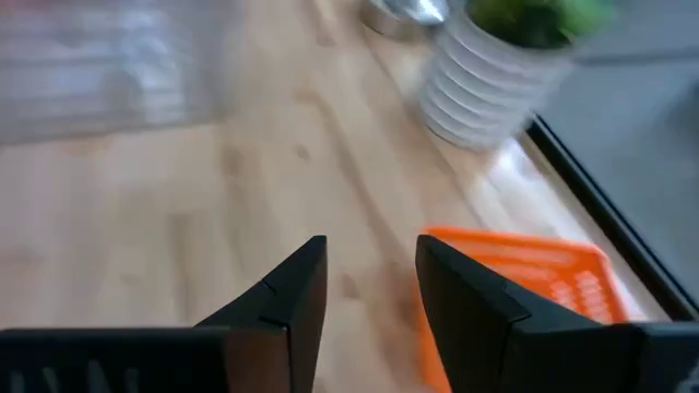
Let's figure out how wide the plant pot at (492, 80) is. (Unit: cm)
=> 11.7 centimeters
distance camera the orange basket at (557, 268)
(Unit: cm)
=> 28.3 centimeters
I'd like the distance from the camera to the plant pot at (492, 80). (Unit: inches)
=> 12.7 inches
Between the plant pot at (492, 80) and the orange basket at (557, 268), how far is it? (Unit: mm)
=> 172 millimeters
